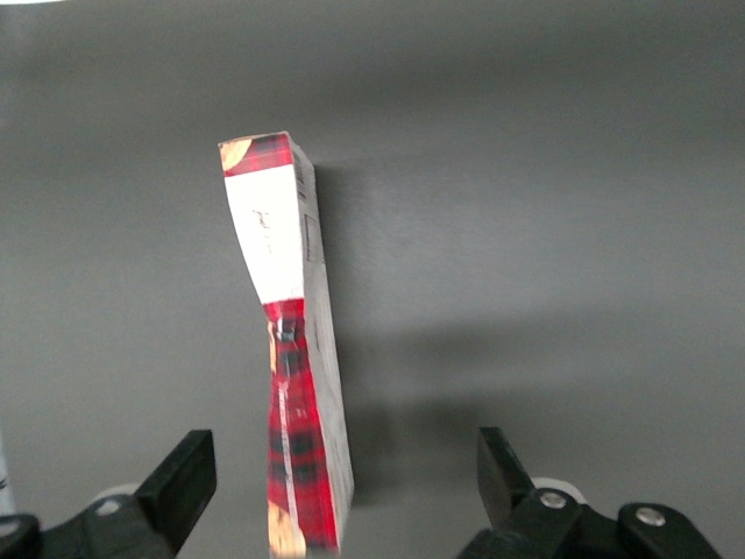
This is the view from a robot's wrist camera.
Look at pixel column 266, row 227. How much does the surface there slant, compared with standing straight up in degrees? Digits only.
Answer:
86
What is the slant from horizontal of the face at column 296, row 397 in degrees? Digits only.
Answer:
25
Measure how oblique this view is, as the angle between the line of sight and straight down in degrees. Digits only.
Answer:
5
